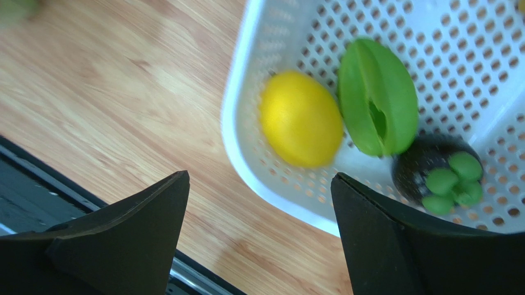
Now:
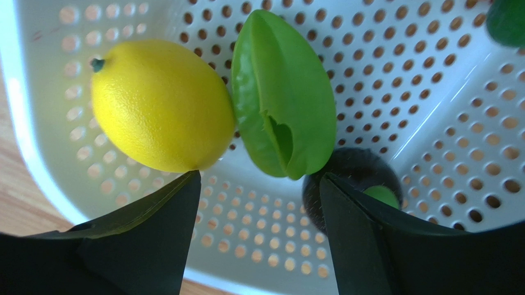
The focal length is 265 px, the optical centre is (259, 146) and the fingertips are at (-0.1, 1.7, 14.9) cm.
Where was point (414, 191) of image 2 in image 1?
[492, 170]
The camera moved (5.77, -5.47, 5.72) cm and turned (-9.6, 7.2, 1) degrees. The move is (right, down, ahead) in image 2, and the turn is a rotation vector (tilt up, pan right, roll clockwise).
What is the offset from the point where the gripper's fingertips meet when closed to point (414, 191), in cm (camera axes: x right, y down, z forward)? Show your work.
In image 1: (492, 170)
Lens distortion: small
Without the rotation = (492, 170) rotated by (9.6, -7.2, -1) degrees = (439, 122)
Disparity in y = 122 - 191 = -69 px
Pixels from centre = 122 - 146 = -24 px
Depth = (focal length * move down - pixels from centre * move ahead) / disparity = (265 * (-5.47) - (-24) * 5.72) / (-69) = (-1449.55 - (-137.28)) / (-69) = -1312.27 / (-69) = 19.0 cm
Right of the camera = (x - centre x) * depth / focal length = (414 - 259) * 19.0 / 265 = 11.1 cm
Down from the camera = (y - centre y) * depth / focal length = (191 - 146) * 19.0 / 265 = 3.2 cm
From the fingertips = (right, down, depth) - fingertips = (11.1, 3.2, 19.0) - (-0.1, 1.7, 14.9) = (11.2, 1.5, 4.1) cm
Would closing now pinch that exact spot? no
